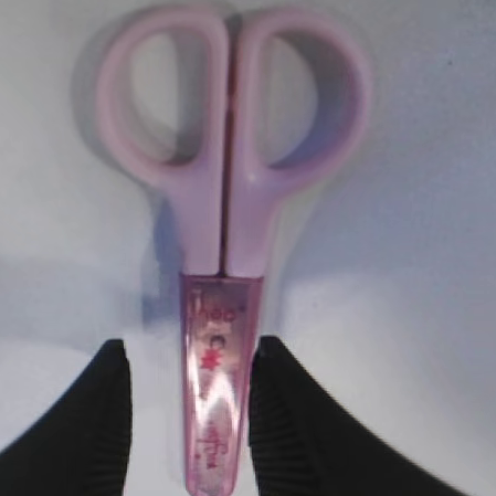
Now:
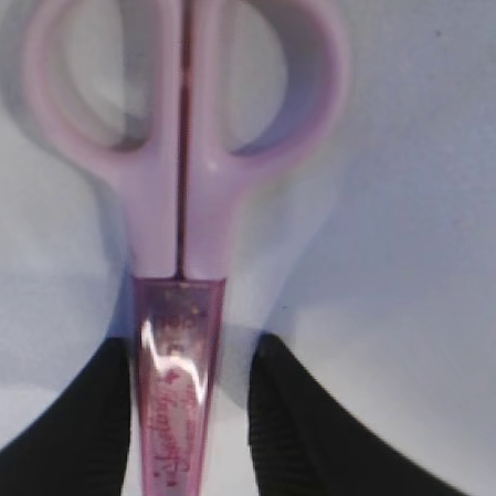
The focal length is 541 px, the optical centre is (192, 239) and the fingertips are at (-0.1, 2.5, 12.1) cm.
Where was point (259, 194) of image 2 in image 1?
[292, 203]
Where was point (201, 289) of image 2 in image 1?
[241, 286]
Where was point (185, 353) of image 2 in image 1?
[226, 343]
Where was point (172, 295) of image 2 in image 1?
[215, 290]
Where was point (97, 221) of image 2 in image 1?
[150, 225]
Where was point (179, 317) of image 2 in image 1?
[221, 310]
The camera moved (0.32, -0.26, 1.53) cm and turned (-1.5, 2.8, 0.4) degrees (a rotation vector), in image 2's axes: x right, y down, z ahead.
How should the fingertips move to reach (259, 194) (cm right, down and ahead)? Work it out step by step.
Match in image 1: (292, 203)
Lens distortion: small
Without the rotation = (292, 203) rotated by (1.5, -2.8, -0.4) degrees = (265, 188)
Shift in x = 265 − 259 = 6 px, too small to triangulate
Depth by eye ≈ 10.2 cm
Right of the camera = (x − centre x) × depth ÷ focal length = (259 − 192) × 10.2 ÷ 541 = 1.3 cm
Down from the camera = (y − centre y) × depth ÷ focal length = (194 − 239) × 10.2 ÷ 541 = -0.8 cm
From the fingertips = (right, down, depth) − fingertips = (1.3, -0.8, 10.2) − (-0.1, 2.5, 12.1) = (1.4, -3.3, -1.9) cm
Between the fingers? no
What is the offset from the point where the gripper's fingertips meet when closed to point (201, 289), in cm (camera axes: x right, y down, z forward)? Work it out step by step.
Match in image 1: (241, 286)
Lens distortion: small
Without the rotation = (241, 286) rotated by (1.5, -2.8, -0.4) degrees = (215, 271)
Shift in y = 271 − 289 = -18 px
Pixels from centre = 271 − 239 = 32 px
Depth = (focal length × move down − pixels from centre × move ahead) ÷ shift = (541 × (-0.26) − 32 × 1.53) ÷ (-18) = (-140.66 − 48.96) ÷ (-18) = -189.62 ÷ (-18) = 10.5 cm
Right of the camera = (x − centre x) × depth ÷ focal length = (201 − 192) × 10.5 ÷ 541 = 0.2 cm
Down from the camera = (y − centre y) × depth ÷ focal length = (289 − 239) × 10.5 ÷ 541 = 1.0 cm
From the fingertips = (right, down, depth) − fingertips = (0.2, 1.0, 10.5) − (-0.1, 2.5, 12.1) = (0.3, -1.5, -1.6) cm
Between the fingers? no
